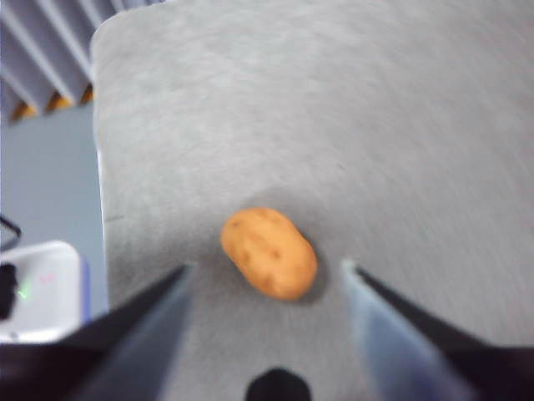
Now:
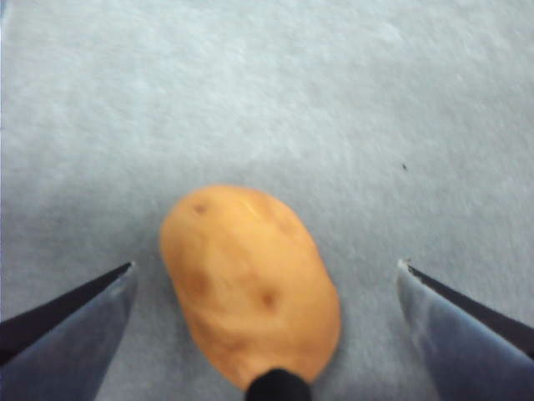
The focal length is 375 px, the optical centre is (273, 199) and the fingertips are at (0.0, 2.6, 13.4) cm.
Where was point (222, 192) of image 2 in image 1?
[242, 213]
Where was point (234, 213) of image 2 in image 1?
[250, 221]
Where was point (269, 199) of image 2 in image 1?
[264, 209]
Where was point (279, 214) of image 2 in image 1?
[271, 215]
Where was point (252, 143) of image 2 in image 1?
[252, 182]
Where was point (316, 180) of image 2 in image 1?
[292, 190]
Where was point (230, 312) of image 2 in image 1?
[261, 266]
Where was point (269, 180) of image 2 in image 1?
[266, 199]
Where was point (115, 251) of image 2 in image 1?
[201, 259]
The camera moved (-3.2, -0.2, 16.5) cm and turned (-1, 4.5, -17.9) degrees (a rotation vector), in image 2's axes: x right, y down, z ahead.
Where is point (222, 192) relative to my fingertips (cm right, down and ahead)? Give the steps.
Same point in image 1: (242, 213)
Lens distortion: small, but there's too little parallax to triangulate reliably
Estimated depth: about 15.4 cm
Right of the camera = (x - centre x) * depth / focal length = (222 - 273) * 15.4 / 375 = -2.1 cm
Down from the camera = (y - centre y) * depth / focal length = (192 - 199) * 15.4 / 375 = -0.3 cm
Offset = (right, down, depth) - fingertips = (-2.1, -0.3, 15.4) - (0.0, 2.6, 13.4) = (-2.1, -2.9, 2.0) cm
Is that point where the fingertips would close? no
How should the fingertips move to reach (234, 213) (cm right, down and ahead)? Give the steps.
Same point in image 1: (250, 221)
Lens distortion: small
With the camera's turn undone = (250, 221) rotated by (1, -4.5, 17.9) degrees = (216, 202)
Shift in x = 216 - 234 = -18 px
Pixels from centre = 216 - 273 = -57 px
Depth = (focal length * move right - pixels from centre * move ahead) / shift = (375 * (-3.2) - (-57) * 16.5) / (-18) = (-1200 - (-940.5)) / (-18) = -259.5 / (-18) = 14.4 cm
Right of the camera = (x - centre x) * depth / focal length = (234 - 273) * 14.4 / 375 = -1.5 cm
Down from the camera = (y - centre y) * depth / focal length = (213 - 199) * 14.4 / 375 = 0.5 cm
Offset = (right, down, depth) - fingertips = (-1.5, 0.5, 14.4) - (0.0, 2.6, 13.4) = (-1.5, -2.1, 1.0) cm
Is that point where the fingertips would close? no
